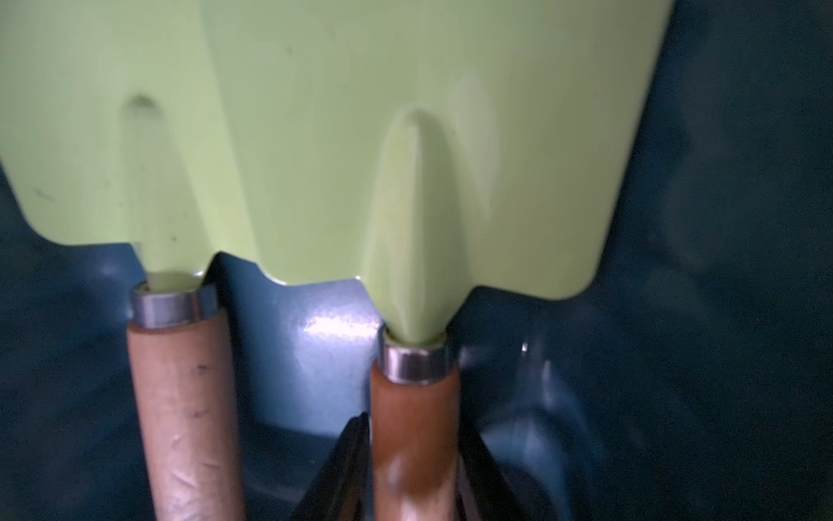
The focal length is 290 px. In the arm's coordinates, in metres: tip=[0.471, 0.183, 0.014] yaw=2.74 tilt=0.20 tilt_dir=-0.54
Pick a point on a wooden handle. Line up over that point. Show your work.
Wooden handle: at (180, 359)
Spot straight below the gripper: (409, 429)
Offset right in the picture ≈ -0.057 m
Offset up in the picture ≈ 0.032 m
Picture right, in the arm's axes = (cos(yaw), sin(yaw)) = (cos(2.74), sin(2.74)) = (-0.920, 0.391)
Picture up, in the arm's axes = (-sin(yaw), cos(yaw)) = (-0.391, -0.920)
Move = offset right · picture right + offset up · picture up = -0.057 · (-0.920, 0.391) + 0.032 · (-0.391, -0.920) = (0.040, -0.052) m
New position = tip + move = (0.471, 0.183) + (0.040, -0.052) = (0.511, 0.131) m
Distance to move = √(0.040² + (-0.052)²) = 0.066 m
Lined up before moving (within 0.02 m)? 0.066 ≥ 0.02, so no
